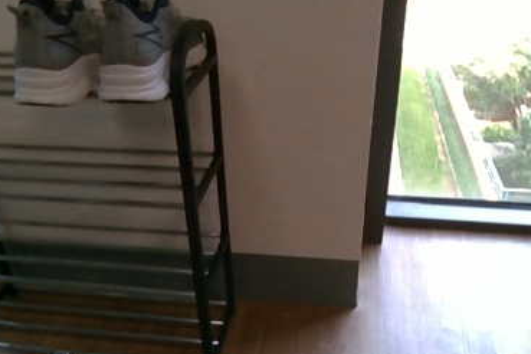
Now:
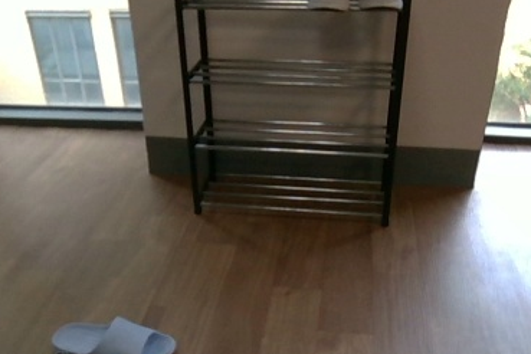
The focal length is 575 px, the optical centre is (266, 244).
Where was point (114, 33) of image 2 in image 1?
hidden
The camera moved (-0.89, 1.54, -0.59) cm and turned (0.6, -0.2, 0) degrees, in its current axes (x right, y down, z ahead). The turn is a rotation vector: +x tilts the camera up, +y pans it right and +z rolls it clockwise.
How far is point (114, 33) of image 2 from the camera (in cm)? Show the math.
Same point in image 1: hidden, so can't triangulate
Estimated depth ≈ 181.5 cm
